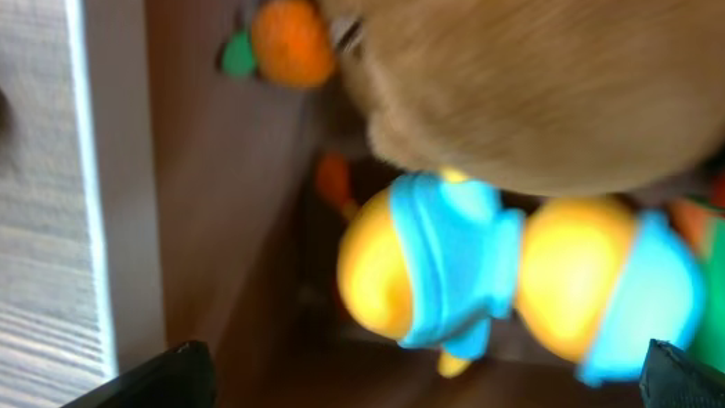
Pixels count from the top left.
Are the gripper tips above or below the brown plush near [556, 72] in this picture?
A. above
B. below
B
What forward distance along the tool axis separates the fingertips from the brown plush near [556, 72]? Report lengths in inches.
0.2 in
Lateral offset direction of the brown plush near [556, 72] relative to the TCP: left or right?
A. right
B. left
A
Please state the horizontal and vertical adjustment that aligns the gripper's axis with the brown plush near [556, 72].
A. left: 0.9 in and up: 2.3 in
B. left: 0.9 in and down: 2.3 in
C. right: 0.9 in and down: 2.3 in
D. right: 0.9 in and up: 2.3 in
D
